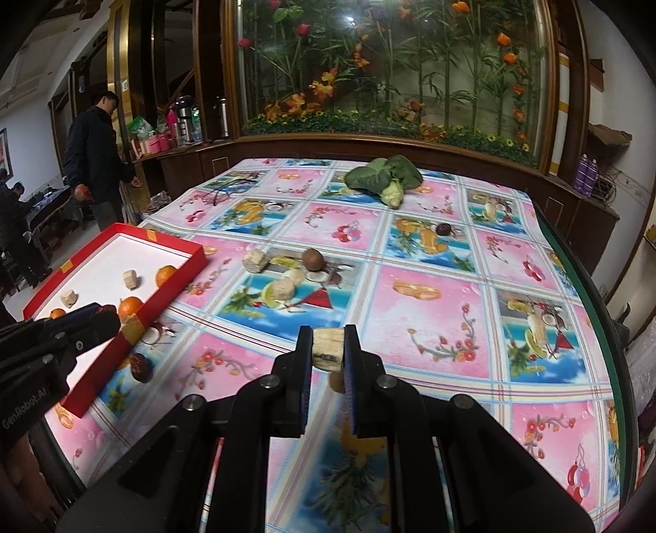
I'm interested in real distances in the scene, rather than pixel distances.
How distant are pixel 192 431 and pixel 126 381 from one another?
199mm

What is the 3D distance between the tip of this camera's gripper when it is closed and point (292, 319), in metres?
0.110

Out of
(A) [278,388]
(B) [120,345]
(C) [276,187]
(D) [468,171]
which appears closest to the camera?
(A) [278,388]

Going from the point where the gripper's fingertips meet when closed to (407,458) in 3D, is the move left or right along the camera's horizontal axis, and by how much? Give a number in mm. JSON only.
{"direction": "right", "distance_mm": 18}

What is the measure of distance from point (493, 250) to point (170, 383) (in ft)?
1.406

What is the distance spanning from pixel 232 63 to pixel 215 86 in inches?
10.11

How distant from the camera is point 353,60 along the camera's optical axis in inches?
36.72

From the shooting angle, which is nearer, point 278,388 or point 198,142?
point 278,388

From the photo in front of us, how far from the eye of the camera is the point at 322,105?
3.732 ft

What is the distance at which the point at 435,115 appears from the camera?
3.337ft

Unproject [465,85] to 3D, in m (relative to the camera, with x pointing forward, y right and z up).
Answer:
(0.867, 0.706, 0.931)

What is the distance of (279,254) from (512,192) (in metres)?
0.522

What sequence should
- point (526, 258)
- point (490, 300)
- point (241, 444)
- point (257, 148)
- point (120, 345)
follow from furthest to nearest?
1. point (257, 148)
2. point (526, 258)
3. point (490, 300)
4. point (120, 345)
5. point (241, 444)

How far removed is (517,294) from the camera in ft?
0.795

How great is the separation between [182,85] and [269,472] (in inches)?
90.16

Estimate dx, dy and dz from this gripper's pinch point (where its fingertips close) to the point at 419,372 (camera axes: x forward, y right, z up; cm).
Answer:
(5.4, 7.6, -4.6)

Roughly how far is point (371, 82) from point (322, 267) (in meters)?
1.209

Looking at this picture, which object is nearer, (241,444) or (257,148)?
(241,444)

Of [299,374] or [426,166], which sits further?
[426,166]

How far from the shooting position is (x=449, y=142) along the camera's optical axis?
41.02 inches

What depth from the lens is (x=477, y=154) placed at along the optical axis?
97.9 centimetres

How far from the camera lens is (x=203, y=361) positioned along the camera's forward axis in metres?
0.194

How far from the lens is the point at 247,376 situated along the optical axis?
185mm

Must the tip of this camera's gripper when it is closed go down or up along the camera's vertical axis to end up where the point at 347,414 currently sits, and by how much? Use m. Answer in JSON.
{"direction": "down", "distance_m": 0.067}

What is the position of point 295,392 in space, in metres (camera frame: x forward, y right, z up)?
(0.074, -0.009, -0.039)

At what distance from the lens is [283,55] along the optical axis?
100.3 centimetres

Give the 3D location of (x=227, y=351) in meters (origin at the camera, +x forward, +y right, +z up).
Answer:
(0.204, -0.087, -0.072)
